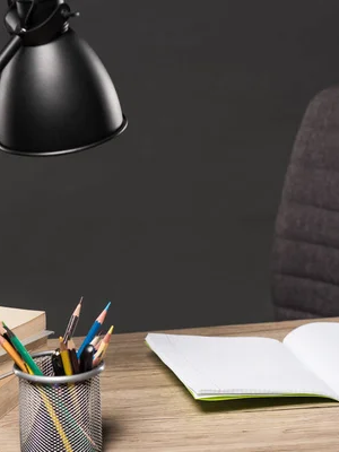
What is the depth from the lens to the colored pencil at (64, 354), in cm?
197.4
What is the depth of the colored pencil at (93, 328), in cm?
203.0
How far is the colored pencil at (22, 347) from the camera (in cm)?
197.5
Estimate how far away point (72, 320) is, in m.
2.060
